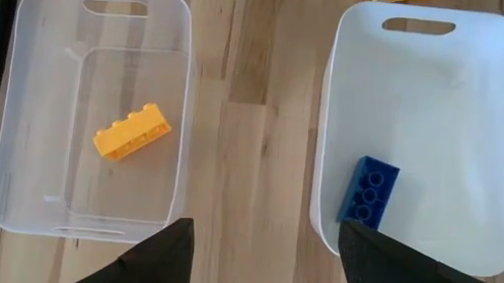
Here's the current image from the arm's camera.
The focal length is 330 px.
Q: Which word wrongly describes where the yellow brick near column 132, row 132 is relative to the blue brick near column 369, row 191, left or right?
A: right
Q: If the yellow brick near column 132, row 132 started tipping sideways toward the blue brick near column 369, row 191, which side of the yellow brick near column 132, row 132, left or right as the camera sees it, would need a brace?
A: right
